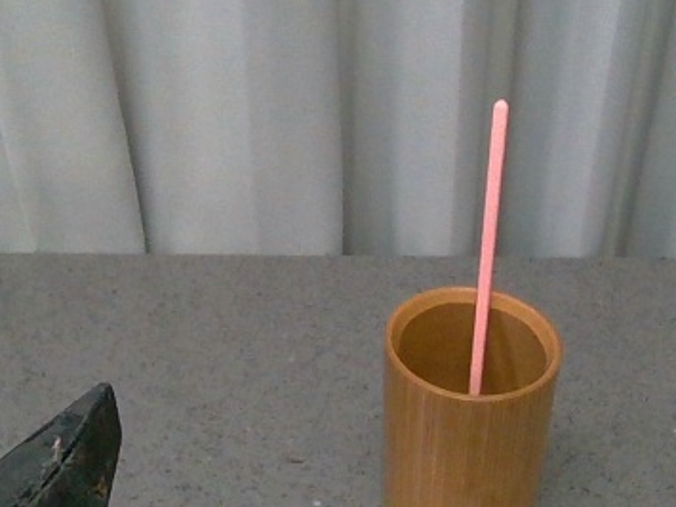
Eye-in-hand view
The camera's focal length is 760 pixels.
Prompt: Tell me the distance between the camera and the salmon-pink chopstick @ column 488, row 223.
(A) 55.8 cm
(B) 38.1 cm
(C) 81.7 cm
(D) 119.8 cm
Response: (B)

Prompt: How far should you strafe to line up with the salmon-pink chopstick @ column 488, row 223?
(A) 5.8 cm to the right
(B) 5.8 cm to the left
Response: (A)

